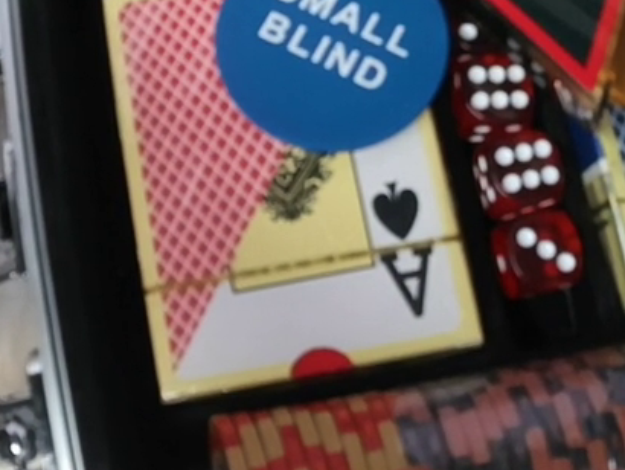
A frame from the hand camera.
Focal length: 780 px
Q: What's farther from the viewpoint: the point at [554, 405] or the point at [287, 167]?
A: The point at [287, 167] is the farther one.
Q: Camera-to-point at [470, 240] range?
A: 6.4 inches.
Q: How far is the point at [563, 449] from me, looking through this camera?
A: Estimated at 5.1 inches.
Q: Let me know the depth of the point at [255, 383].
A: 6.0 inches from the camera.
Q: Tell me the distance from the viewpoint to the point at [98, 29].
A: Somewhere near 6.5 inches.
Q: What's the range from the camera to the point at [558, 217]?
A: Somewhere near 6.3 inches.
